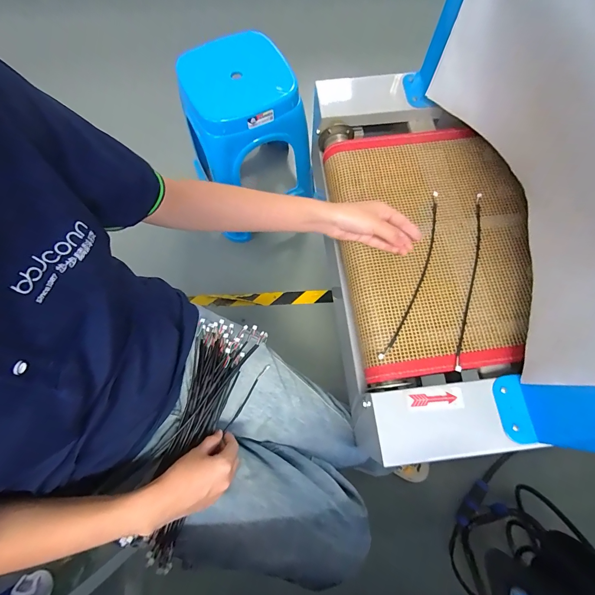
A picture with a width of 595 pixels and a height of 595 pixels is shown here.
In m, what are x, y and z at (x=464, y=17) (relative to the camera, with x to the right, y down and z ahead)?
(0.217, -0.364, 0.418)

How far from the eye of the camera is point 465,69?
45.9 cm

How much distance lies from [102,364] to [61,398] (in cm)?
4.8

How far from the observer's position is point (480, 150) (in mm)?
507

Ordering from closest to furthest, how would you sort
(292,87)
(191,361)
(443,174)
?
(191,361) < (443,174) < (292,87)

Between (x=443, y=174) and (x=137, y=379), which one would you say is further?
(x=443, y=174)

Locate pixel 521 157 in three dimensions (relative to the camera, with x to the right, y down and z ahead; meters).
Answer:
(0.335, -0.210, 0.483)

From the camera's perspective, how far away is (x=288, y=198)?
41.7cm

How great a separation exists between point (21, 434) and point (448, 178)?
618 mm

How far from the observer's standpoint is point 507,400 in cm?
39.9

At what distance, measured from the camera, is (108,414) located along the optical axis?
36.3cm

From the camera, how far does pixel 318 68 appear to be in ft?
5.796

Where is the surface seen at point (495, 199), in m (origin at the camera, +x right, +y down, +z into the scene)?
(0.307, -0.151, 0.498)

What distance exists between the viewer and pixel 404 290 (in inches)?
18.14

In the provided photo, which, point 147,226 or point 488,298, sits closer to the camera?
point 488,298

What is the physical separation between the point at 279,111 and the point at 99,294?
0.677 metres

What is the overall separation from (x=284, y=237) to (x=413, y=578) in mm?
979

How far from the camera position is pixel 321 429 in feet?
1.726

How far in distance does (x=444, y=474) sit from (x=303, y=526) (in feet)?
2.195

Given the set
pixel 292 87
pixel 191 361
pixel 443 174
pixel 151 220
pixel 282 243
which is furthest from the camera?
pixel 282 243

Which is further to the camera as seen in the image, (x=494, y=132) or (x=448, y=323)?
(x=494, y=132)

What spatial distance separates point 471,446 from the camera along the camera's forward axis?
0.385 metres

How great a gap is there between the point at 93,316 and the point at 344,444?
419 millimetres
